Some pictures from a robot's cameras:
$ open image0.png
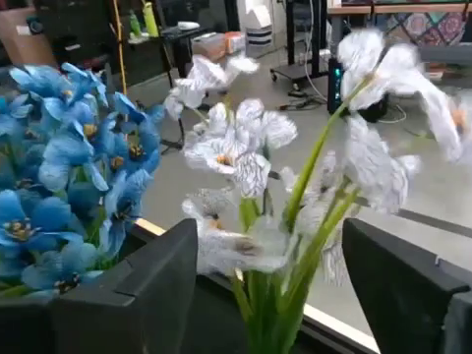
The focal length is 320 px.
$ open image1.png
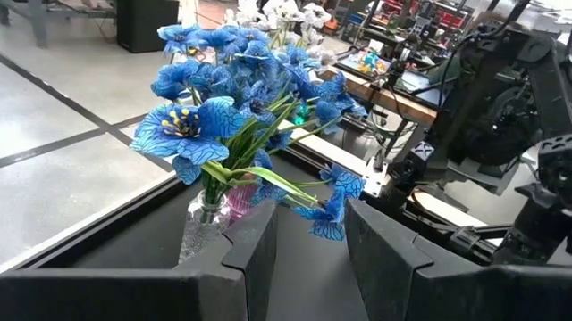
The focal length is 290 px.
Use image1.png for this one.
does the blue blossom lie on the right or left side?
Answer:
left
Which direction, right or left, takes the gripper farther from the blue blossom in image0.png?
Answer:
right
